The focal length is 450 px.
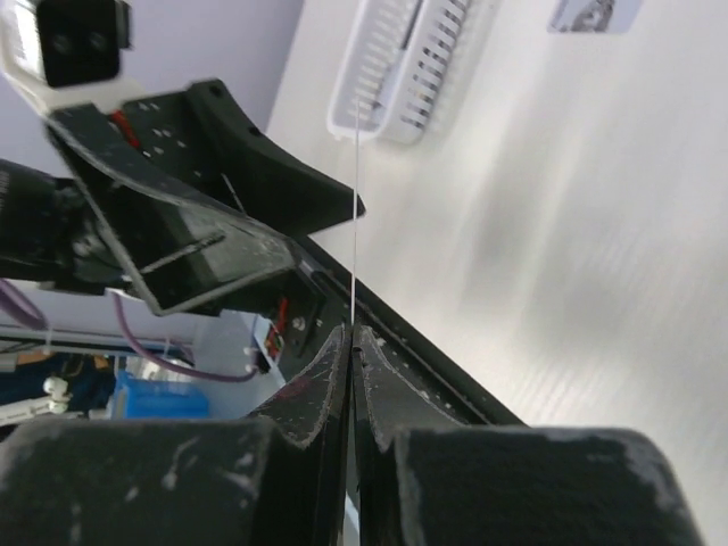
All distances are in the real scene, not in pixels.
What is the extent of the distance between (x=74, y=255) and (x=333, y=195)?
170 millimetres

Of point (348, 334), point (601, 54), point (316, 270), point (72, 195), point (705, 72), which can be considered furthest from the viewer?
point (316, 270)

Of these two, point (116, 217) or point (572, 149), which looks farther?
point (572, 149)

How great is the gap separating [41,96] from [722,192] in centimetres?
29.8

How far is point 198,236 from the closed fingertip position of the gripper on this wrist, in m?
0.09

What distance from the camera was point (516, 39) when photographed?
0.913 ft

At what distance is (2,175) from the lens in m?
0.23

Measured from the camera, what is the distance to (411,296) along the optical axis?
32.5 centimetres

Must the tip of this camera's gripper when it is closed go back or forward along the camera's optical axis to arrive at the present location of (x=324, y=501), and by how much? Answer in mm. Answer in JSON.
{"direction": "back", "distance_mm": 96}

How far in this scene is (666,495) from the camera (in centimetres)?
3.1

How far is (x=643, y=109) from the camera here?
0.20 metres

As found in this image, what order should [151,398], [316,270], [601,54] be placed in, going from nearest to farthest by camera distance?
[601,54] → [316,270] → [151,398]

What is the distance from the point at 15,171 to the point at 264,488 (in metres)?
0.29

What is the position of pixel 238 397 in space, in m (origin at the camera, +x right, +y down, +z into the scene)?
(-0.160, 0.154, 0.567)

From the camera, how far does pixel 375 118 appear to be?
392 millimetres

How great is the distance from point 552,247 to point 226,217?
0.16m

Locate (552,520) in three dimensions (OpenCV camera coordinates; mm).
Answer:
(13, 16, 30)

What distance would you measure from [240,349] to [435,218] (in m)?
0.38

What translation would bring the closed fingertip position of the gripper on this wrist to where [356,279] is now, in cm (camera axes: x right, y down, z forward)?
(-0.3, -1.8, 24.4)

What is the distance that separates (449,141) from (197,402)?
1.746 ft

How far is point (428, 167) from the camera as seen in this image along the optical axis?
332mm

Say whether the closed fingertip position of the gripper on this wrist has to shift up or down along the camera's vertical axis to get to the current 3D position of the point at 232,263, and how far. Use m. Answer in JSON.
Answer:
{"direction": "up", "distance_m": 0.026}

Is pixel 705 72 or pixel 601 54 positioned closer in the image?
pixel 705 72

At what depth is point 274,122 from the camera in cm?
64.7

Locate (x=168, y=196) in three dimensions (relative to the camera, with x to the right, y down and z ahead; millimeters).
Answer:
(-81, -33, 183)

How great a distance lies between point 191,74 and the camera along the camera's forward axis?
0.66 m

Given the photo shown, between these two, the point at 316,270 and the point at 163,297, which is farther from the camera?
the point at 316,270
